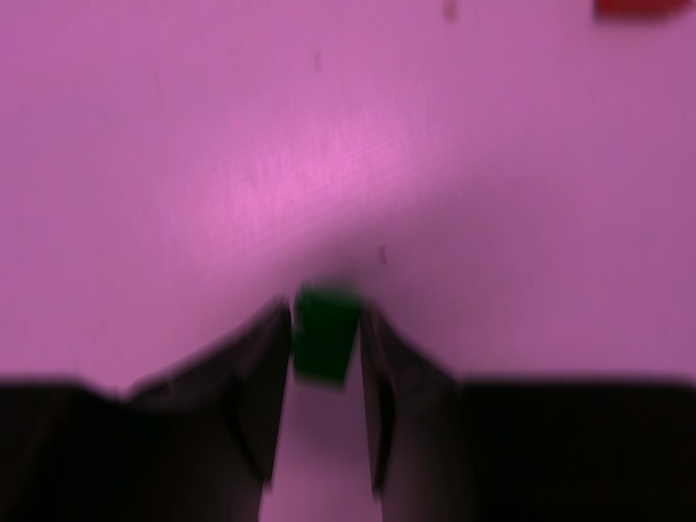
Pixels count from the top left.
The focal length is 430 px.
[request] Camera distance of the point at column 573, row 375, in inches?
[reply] 7.1 inches
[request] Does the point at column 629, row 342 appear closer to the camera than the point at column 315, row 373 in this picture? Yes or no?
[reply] no
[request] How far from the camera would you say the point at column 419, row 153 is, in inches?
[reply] 6.7 inches
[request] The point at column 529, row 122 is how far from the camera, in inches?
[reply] 6.7 inches
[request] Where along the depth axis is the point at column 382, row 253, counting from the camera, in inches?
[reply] 6.9 inches
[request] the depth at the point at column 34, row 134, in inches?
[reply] 6.7 inches
